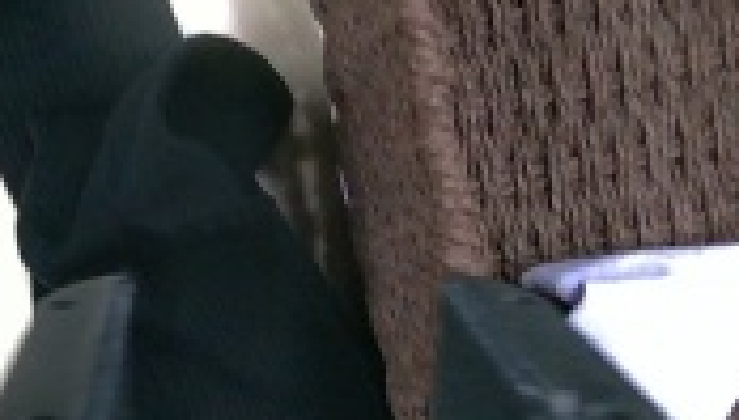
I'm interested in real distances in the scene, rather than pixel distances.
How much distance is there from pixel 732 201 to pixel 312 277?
14.8 cm

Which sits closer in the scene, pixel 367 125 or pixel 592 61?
pixel 367 125

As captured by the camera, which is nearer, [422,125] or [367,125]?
[422,125]

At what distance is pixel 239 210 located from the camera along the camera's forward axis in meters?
0.239

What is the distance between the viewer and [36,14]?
0.292m

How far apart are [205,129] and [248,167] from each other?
26 mm

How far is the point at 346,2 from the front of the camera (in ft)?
0.829

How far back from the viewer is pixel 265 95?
0.286 m

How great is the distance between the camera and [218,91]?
0.263m

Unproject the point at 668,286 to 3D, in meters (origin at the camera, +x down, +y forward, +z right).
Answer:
(0.023, 0.289, 0.086)

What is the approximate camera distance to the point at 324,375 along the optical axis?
0.287 meters

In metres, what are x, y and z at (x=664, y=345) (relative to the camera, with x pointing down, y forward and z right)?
(0.041, 0.288, 0.085)

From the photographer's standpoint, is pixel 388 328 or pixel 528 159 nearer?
pixel 388 328

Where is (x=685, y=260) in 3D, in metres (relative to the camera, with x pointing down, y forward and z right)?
(0.017, 0.306, 0.095)

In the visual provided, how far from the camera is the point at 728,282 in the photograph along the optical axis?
0.978ft

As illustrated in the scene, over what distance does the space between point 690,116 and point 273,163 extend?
0.135 metres

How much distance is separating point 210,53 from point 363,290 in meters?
0.094

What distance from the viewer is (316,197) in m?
0.309

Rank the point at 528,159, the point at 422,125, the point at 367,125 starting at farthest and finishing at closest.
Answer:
1. the point at 528,159
2. the point at 367,125
3. the point at 422,125

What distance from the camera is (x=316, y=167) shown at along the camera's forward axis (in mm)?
308

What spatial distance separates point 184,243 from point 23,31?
0.338 ft

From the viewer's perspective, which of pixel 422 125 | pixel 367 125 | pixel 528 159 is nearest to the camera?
pixel 422 125

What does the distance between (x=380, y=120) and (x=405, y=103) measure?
32mm
